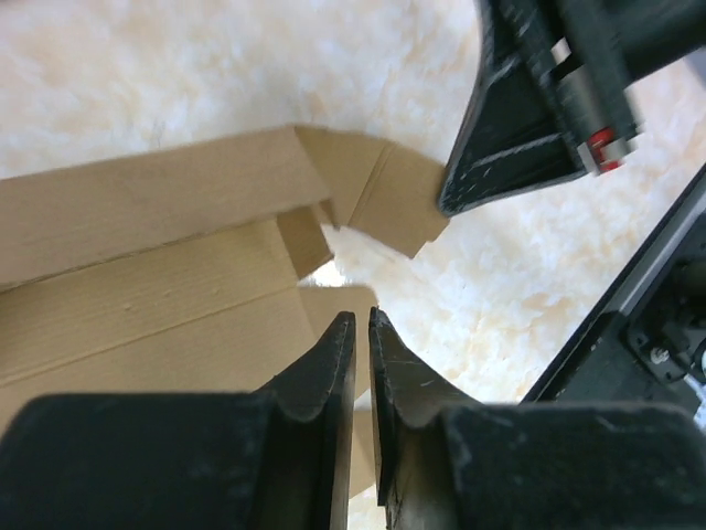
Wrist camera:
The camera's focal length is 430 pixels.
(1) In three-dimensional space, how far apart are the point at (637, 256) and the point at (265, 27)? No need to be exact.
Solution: 39cm
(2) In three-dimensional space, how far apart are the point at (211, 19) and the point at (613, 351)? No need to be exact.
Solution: 42cm
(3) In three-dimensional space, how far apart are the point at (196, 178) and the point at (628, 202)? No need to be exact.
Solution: 40cm
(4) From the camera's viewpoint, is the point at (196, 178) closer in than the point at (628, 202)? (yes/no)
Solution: yes
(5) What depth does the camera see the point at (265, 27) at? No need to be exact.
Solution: 33cm
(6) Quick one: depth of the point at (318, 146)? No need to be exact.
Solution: 24cm
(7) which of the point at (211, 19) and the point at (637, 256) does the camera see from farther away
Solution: the point at (637, 256)
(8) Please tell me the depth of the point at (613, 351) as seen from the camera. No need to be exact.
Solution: 37cm
